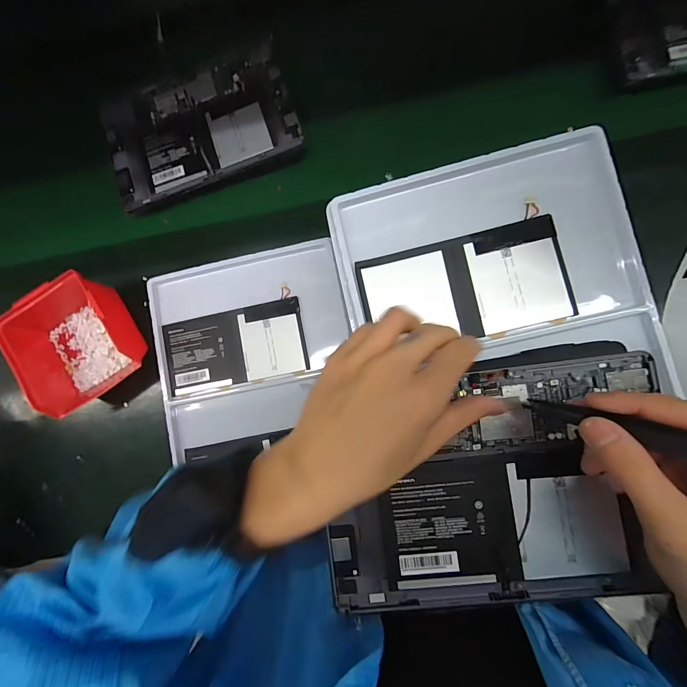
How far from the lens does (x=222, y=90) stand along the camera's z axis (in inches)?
17.40

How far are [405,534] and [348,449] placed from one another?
11.8cm

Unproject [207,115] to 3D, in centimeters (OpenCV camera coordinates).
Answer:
(-18.0, -30.1, 44.0)

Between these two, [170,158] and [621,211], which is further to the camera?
[170,158]

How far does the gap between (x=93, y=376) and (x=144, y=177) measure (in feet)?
0.884

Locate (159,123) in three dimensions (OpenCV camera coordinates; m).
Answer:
(-0.248, -0.296, 0.449)

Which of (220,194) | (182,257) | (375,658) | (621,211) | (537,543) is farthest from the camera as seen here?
(182,257)

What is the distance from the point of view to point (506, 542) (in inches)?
9.79

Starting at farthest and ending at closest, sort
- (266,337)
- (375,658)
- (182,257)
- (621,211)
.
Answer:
(182,257) → (266,337) → (621,211) → (375,658)

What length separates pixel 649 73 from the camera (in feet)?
1.297

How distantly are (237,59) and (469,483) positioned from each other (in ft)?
1.878

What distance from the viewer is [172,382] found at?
41.4 cm

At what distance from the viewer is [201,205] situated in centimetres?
45.8

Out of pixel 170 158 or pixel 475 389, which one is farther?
pixel 170 158

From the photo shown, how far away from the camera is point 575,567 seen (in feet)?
0.795

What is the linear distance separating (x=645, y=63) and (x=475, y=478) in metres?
0.517

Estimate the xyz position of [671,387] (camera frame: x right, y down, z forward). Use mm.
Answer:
(265, 35, 269)

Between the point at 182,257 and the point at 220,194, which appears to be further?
the point at 182,257

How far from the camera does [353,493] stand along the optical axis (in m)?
0.192

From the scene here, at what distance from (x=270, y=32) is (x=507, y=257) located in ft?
1.459

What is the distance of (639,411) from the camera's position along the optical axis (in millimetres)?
179

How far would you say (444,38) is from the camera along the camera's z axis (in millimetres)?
451

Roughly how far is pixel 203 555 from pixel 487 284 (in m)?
0.293
